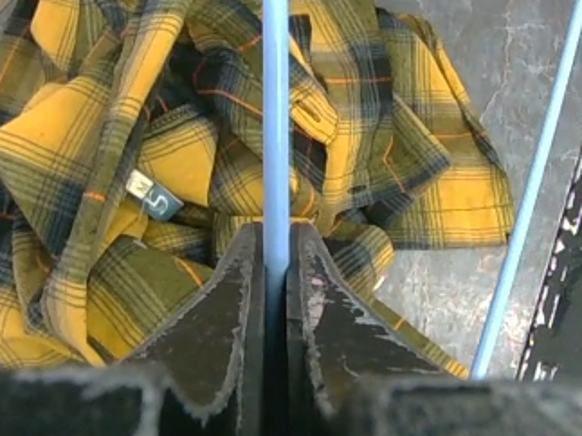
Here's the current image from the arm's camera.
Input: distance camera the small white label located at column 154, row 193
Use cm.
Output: About 35.7 cm.
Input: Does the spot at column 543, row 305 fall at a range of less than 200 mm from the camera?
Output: Nope.
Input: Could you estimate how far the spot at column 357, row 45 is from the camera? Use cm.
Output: About 44.5 cm.
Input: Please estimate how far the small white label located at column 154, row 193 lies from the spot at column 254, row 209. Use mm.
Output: About 53 mm.
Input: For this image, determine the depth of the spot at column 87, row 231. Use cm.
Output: About 29.3 cm.
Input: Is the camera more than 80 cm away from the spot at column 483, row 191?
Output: Nope.
